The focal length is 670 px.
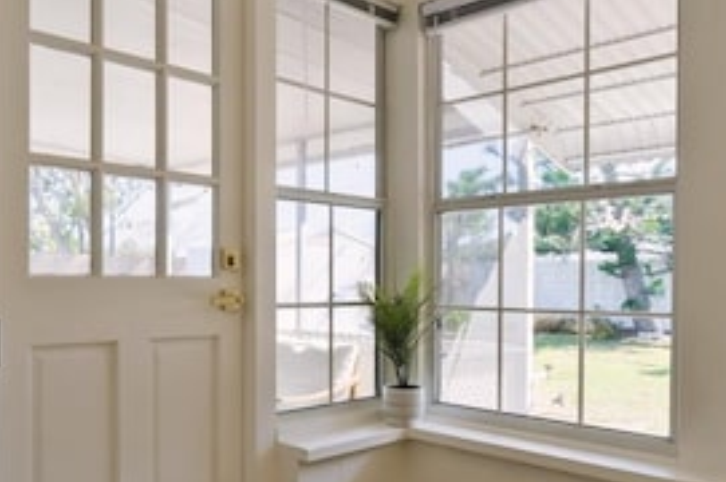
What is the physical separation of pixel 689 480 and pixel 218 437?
5.07 ft

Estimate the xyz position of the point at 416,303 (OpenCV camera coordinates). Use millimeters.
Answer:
(210, 283, 2929)

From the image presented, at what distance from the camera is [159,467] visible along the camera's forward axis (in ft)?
7.04

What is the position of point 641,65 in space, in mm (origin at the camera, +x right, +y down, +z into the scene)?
(969, -611, 2593)

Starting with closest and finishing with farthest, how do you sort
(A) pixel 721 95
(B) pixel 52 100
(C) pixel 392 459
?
(B) pixel 52 100 → (A) pixel 721 95 → (C) pixel 392 459

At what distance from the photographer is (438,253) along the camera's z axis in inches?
122

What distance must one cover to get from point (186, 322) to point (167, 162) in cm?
55

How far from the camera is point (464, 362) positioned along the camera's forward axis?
9.80ft

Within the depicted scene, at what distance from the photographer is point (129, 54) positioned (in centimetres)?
217

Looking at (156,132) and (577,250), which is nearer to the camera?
(156,132)

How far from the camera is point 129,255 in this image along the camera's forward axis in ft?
7.03

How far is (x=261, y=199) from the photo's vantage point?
247cm

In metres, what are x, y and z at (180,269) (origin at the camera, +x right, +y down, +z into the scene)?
(-0.64, 0.10, 2.28)

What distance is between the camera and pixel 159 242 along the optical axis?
7.28 ft

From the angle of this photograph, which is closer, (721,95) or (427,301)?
(721,95)

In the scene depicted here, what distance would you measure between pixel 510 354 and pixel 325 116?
4.15 ft

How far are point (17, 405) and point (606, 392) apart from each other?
203 cm

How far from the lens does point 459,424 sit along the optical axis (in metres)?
2.91

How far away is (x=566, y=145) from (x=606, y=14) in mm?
487

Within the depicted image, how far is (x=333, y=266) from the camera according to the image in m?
2.92

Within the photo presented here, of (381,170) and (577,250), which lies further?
(381,170)

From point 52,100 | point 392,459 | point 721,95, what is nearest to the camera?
point 52,100

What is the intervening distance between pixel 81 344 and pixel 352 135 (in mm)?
1556
